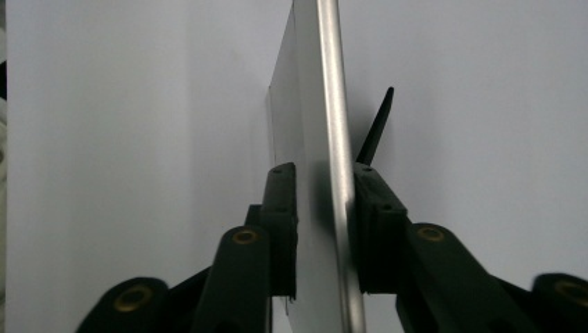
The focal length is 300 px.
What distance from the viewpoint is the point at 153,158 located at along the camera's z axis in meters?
0.23

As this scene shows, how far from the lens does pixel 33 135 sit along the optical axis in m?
0.22

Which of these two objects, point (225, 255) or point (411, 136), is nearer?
point (225, 255)

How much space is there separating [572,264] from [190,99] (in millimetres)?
337

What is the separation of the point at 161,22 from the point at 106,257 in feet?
0.60

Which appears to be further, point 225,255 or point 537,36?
point 537,36

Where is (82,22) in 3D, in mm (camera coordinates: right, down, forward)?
(-160, -109, 227)

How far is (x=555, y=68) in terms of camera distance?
0.25 meters

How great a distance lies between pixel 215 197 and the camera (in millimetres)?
229

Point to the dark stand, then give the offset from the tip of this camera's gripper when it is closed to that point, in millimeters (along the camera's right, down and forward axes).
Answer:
(376, 125), offset (55, -38, 120)

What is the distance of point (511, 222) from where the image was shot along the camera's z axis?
245 mm

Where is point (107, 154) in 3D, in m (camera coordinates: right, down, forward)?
(-0.139, -0.009, 0.225)

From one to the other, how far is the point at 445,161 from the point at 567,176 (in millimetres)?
107

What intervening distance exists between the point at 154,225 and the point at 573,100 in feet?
1.17

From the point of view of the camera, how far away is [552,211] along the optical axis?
0.815 ft

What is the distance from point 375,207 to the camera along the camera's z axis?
72 millimetres

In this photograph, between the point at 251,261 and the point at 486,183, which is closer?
the point at 251,261

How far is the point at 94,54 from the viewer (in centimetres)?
22.6
